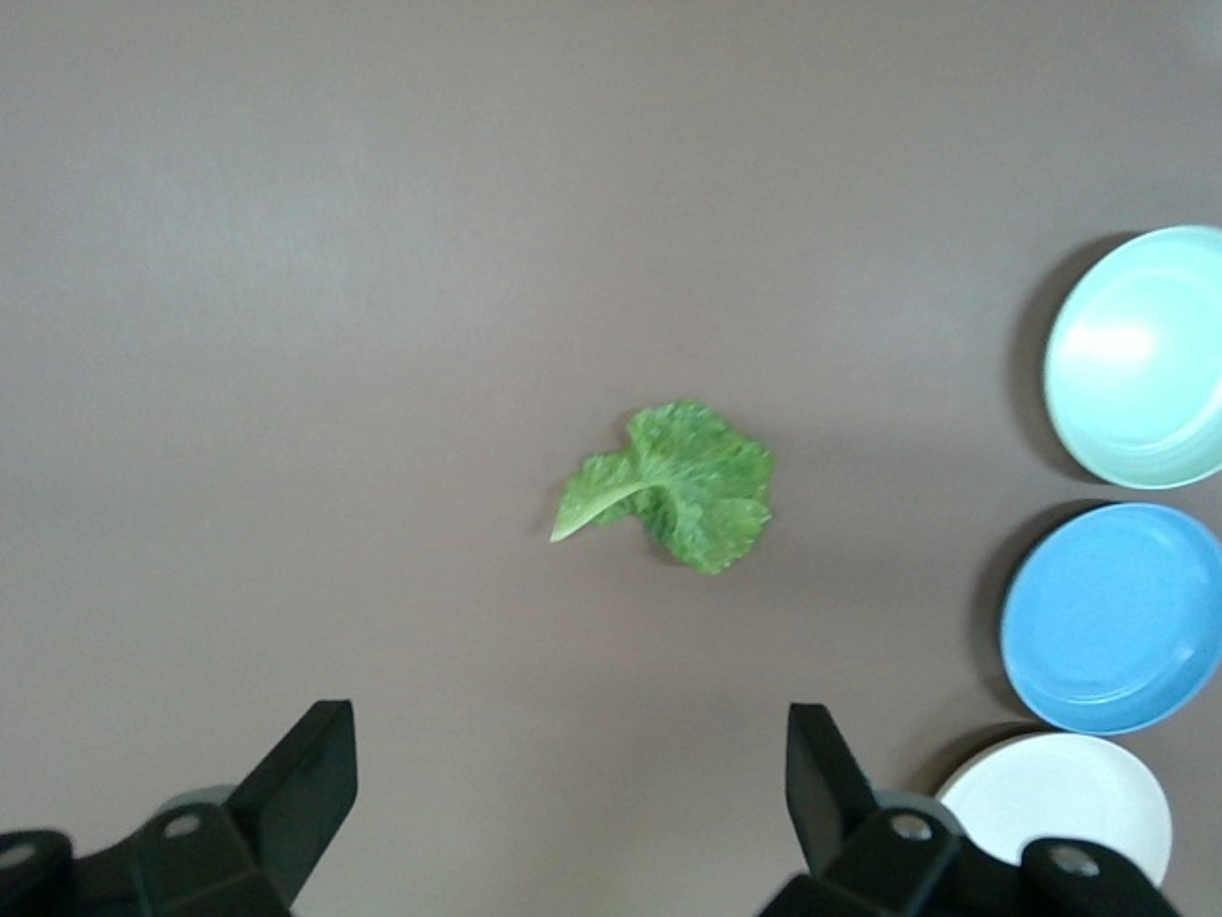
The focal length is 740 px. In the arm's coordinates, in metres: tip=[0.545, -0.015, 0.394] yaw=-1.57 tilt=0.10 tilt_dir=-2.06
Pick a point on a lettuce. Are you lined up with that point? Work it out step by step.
Lettuce: pixel (674, 490)
Where the gripper would land: (557, 479)
Error right in the image ≈ 0.085 m
Error up in the image ≈ -0.007 m
Image right, in the arm's axes = (cos(yaw), sin(yaw)) = (cos(-1.57), sin(-1.57)) = (0.001, -1.000)
Image up, in the arm's axes = (-sin(yaw), cos(yaw)) = (1.000, 0.001)
Move = error right × image right + error up × image up = 0.085 × (0.001, -1.000) + (-0.007) × (1.000, 0.001) = (-0.007, -0.085) m
Goal = tip + move = (0.545, -0.015) + (-0.007, -0.085) = (0.538, -0.100) m
Distance to move = √((-0.007)² + (-0.085)²) = 0.085 m
Lined up (within 0.02 m)? 0.085 ≥ 0.02, so no
